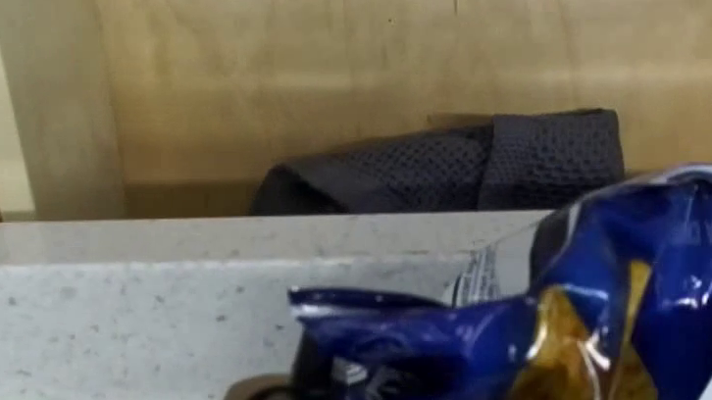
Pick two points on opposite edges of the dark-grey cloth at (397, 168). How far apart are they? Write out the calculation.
True span ≈ 16.1 cm
Edges: (266, 176), (622, 156)
Span in pixels = √((622 − 266)² + (176 − 156)²) = 357 px
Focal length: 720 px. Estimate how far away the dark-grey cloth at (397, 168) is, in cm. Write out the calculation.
Depth = focal length × true span / span in pixels = 720 × 16.1 / 357 = 32.5 cm
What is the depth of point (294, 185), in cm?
32.4
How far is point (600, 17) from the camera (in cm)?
32.4
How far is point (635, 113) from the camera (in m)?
0.34
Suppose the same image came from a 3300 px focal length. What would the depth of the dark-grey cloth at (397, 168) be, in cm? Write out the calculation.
Depth = focal length × true span / span in pixels = 3300 × 16.1 / 357 = 148.8 cm
